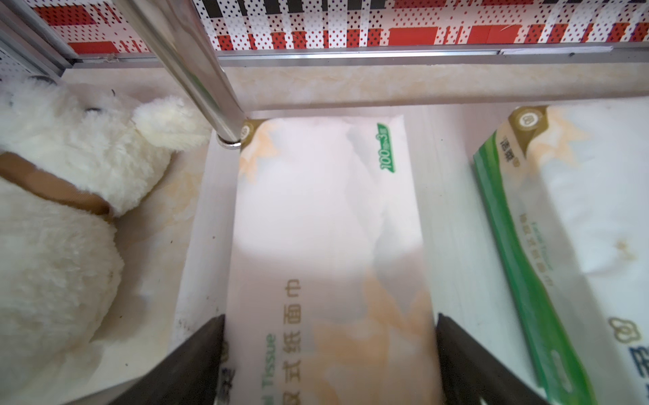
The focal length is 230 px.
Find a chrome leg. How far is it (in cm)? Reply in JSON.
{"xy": [191, 69], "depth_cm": 12.4}
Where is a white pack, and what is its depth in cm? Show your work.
Pixel: (323, 210)
Edges: (231, 260), (423, 260)
Span in the image = 423 - 231 = 192 px
Physical span ≈ 7.9 cm
Distance from the camera = focal length * physical span / span in the image = 230 * 7.9 / 192 = 9.5 cm
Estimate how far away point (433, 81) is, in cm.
29.0
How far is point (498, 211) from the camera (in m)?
0.14
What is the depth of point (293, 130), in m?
0.12
